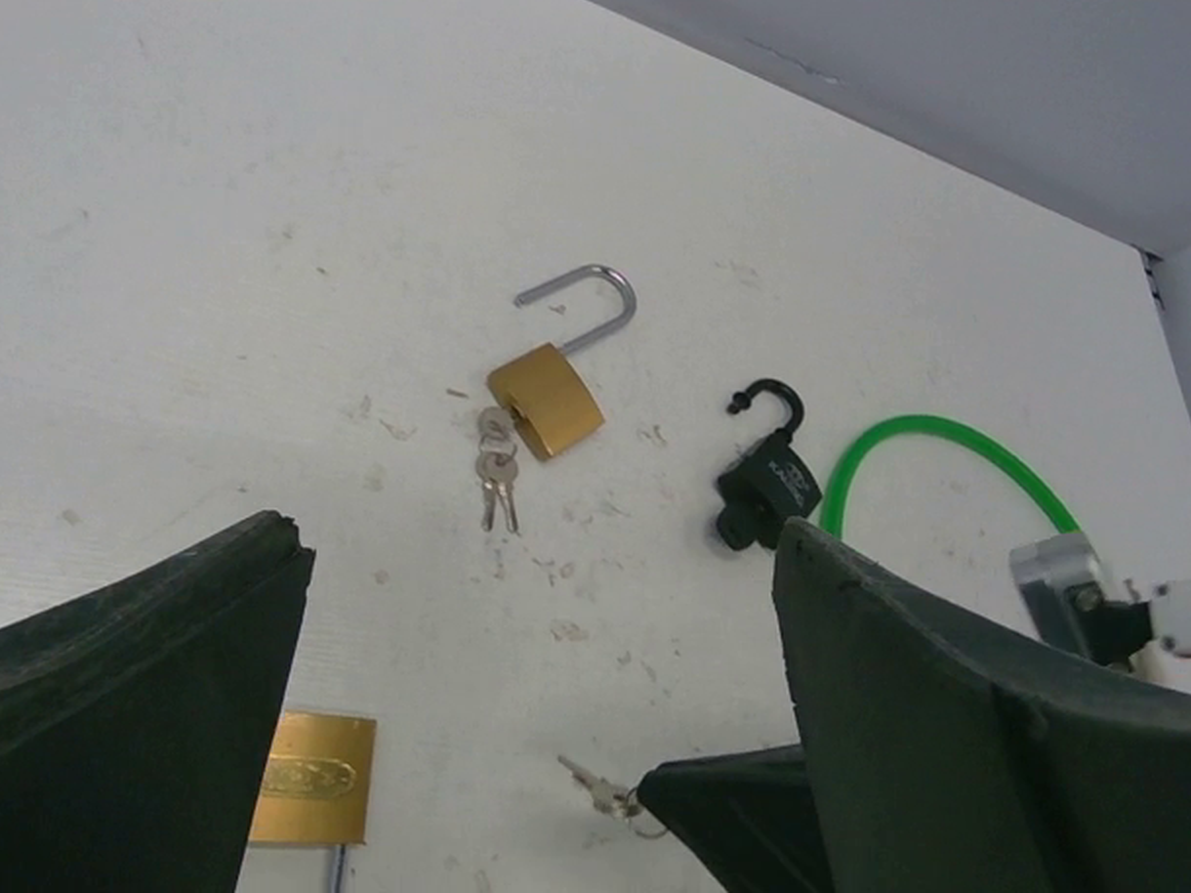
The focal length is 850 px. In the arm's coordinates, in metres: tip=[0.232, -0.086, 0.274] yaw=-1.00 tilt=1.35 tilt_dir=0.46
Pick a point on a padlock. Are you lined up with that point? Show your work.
Padlock: at (549, 405)
Spot straight below the gripper: (292, 709)
Error right in the picture ≈ 0.113 m
Error up in the picture ≈ 0.166 m
Picture right, in the arm's axes = (cos(yaw), sin(yaw)) = (cos(-1.00), sin(-1.00)) = (0.540, -0.841)
Picture up, in the arm's axes = (-sin(yaw), cos(yaw)) = (0.841, 0.540)
Move = error right · picture right + error up · picture up = 0.113 · (0.540, -0.841) + 0.166 · (0.841, 0.540) = (0.201, -0.005) m
New position = tip + move = (0.232, -0.086) + (0.201, -0.005) = (0.433, -0.091) m
Length of the move = √(0.201² + (-0.005)²) = 0.201 m
Lined up (within 0.02 m)? 0.201 ≥ 0.02, so no
